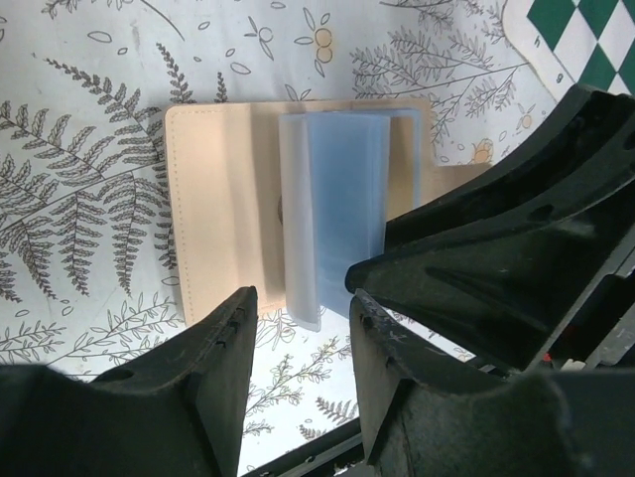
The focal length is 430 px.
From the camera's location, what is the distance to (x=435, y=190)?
0.268 metres

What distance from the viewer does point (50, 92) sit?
6.50 inches

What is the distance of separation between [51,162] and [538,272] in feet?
0.642

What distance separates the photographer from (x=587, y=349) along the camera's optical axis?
0.160m

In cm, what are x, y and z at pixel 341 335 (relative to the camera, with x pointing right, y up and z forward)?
(1.5, -5.9, 26.1)

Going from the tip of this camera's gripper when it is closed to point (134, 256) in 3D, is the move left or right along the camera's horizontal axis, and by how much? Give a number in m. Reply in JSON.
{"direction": "left", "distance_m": 0.078}

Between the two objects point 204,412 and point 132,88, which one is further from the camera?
point 132,88

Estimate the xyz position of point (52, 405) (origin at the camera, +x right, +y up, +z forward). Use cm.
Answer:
(-2.3, -1.4, 3.6)

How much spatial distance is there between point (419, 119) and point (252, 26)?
0.106m

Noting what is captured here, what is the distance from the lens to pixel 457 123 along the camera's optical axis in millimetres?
271

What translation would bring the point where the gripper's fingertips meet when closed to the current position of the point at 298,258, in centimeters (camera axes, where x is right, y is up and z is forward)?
(-0.3, 1.1, 4.8)

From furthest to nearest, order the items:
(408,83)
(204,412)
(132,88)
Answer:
(408,83), (132,88), (204,412)

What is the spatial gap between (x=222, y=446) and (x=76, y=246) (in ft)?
0.426

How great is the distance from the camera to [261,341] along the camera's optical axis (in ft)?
0.769

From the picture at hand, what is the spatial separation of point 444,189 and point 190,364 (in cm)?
22.3

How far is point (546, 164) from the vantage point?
17.2cm

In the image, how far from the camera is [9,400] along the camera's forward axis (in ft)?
0.105

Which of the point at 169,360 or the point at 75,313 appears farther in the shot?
the point at 75,313

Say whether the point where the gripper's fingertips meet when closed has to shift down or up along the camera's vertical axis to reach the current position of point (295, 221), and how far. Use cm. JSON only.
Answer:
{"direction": "up", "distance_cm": 2.8}

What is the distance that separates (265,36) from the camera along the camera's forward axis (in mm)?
202

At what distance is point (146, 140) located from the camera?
186 millimetres

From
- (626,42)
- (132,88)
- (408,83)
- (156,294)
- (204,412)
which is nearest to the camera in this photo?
(204,412)

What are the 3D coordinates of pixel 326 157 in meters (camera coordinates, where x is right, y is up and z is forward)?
(0.004, 0.034, 0.179)

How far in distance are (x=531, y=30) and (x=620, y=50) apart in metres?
0.108

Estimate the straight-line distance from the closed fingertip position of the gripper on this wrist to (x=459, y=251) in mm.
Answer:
62

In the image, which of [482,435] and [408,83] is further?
[408,83]

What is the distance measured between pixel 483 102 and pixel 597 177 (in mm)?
162
